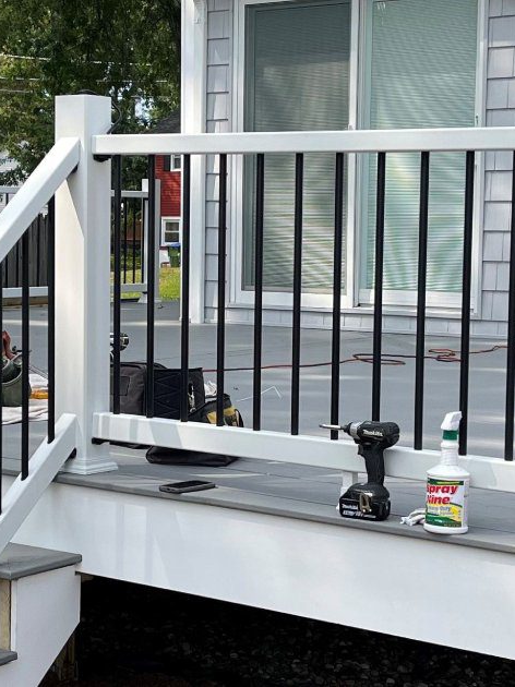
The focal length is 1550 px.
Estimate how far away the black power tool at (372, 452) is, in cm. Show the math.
Edges: (362, 421), (362, 520)
Physical size parallel to the image plane ≈ 20.3 cm
Size in pixels = 520 - 421 = 99 px
Depth = focal length * physical size / size in pixels = 1550 * 20.3 / 99 = 317.8 cm
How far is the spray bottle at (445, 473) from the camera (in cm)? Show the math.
Edges: (448, 412), (447, 535)
Physical size parallel to the image plane ≈ 24.2 cm
Size in pixels = sqrt((448 - 447)^2 + (535 - 412)^2) = 123 px
Depth = focal length * physical size / size in pixels = 1550 * 24.2 / 123 = 305.0 cm
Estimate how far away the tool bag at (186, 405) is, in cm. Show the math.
Edges: (115, 412), (239, 413)
Physical size parallel to the image plane ≈ 31.2 cm
Size in pixels = sqrt((239 - 115)^2 + (413 - 412)^2) = 124 px
Depth = focal length * physical size / size in pixels = 1550 * 31.2 / 124 = 390.0 cm
